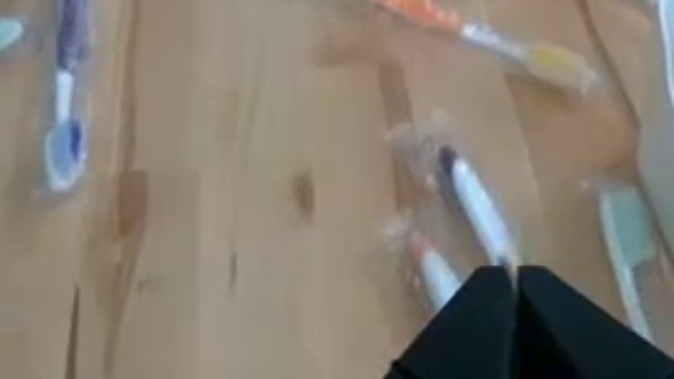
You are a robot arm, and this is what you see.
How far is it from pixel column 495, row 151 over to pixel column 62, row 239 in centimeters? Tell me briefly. Close to 16.9cm.
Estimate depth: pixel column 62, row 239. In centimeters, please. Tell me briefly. Maybe 31.7cm.
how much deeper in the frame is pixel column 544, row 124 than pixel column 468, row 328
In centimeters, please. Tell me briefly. Just about 24.5cm.
